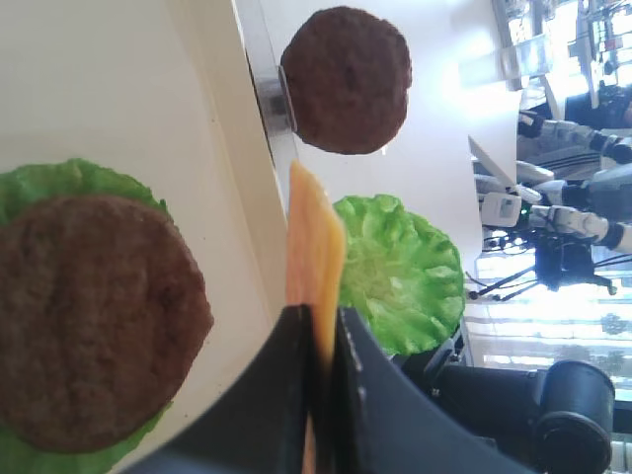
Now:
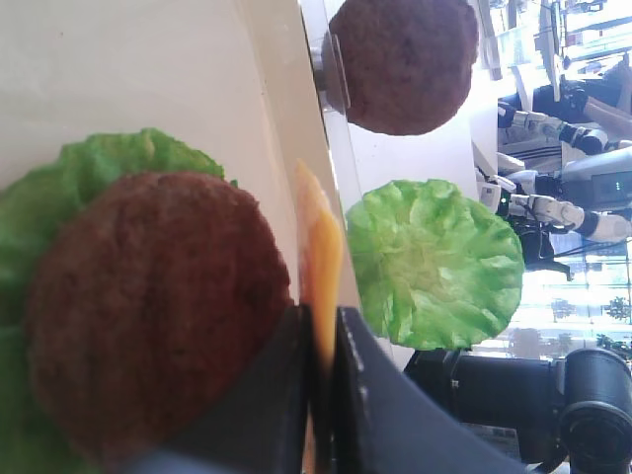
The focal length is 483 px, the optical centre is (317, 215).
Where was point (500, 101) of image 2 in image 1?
[528, 110]
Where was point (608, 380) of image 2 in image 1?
[585, 392]
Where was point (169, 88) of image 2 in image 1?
[115, 120]
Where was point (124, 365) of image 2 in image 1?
[28, 350]
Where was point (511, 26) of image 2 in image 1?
[535, 34]
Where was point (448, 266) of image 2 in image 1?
[398, 275]
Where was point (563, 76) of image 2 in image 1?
[602, 82]
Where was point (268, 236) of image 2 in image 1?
[179, 248]
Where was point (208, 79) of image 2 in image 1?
[156, 111]
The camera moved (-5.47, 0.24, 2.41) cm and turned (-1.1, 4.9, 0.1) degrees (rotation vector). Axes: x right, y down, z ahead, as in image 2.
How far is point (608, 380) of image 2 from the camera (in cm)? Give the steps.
Same point in image 1: (585, 392)
Lens distortion: small
With the camera's turn undone = (585, 392) rotated by (1.1, -4.9, -0.1) degrees = (532, 374)
Shift in x = 532 − 608 = -76 px
Pixels from centre = 532 − 317 = 215 px
Depth = (focal length × move right − pixels from centre × move ahead) ÷ shift = (483 × (-5.47) − 215 × 2.41) ÷ (-76) = (-2642.01 − 518.15) ÷ (-76) = -3160.16 ÷ (-76) = 41.6 cm
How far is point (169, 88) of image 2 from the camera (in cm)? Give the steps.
Same point in image 1: (115, 120)
Lens distortion: small
With the camera's turn undone = (115, 120) rotated by (1.1, -4.9, -0.1) degrees = (63, 107)
Shift in x = 63 − 169 = -106 px
Pixels from centre = 63 − 317 = -254 px
Depth = (focal length × move right − pixels from centre × move ahead) ÷ shift = (483 × (-5.47) − (-254) × 2.41) ÷ (-106) = (-2642.01 − (-612.14)) ÷ (-106) = -2029.87 ÷ (-106) = 19.1 cm
